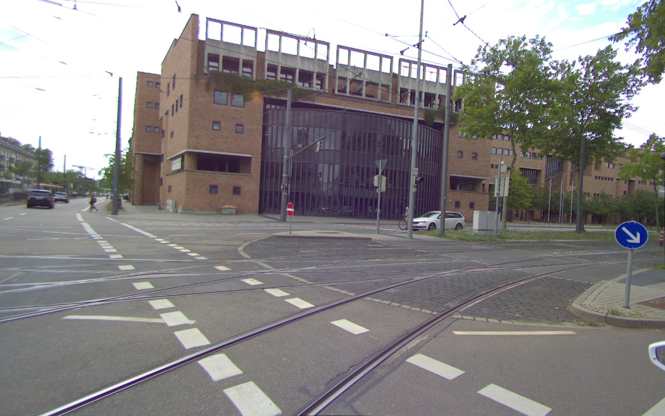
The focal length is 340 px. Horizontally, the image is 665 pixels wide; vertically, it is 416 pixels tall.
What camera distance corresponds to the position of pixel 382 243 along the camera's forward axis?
46.2 ft

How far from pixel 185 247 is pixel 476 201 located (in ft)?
146

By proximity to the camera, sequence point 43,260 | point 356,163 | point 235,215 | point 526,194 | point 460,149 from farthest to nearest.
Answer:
point 526,194, point 460,149, point 356,163, point 235,215, point 43,260

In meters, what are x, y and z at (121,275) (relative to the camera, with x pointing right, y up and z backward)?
(-4.23, -1.22, -6.74)

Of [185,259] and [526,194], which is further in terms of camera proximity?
[526,194]

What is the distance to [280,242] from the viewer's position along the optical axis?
1290 cm

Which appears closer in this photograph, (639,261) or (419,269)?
(419,269)

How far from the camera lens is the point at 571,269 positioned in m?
9.62

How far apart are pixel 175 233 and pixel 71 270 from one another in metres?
7.78

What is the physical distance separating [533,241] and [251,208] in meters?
28.1

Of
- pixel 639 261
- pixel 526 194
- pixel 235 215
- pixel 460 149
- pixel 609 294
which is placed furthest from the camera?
pixel 526 194

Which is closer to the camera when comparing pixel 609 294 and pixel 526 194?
pixel 609 294

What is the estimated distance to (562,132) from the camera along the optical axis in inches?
1077

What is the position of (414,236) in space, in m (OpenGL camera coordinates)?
(4.13, -1.28, -17.70)

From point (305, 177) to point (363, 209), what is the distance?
8.81 metres

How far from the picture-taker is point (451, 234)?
18.8 meters

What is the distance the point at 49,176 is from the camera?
214 feet

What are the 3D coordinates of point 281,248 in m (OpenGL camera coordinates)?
(-1.77, -1.22, -11.31)

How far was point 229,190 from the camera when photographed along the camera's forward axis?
37.4m

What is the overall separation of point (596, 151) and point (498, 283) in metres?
27.0

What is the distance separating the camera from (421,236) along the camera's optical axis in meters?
17.6

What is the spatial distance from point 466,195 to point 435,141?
8.57 metres

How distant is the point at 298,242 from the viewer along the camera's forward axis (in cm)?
1343
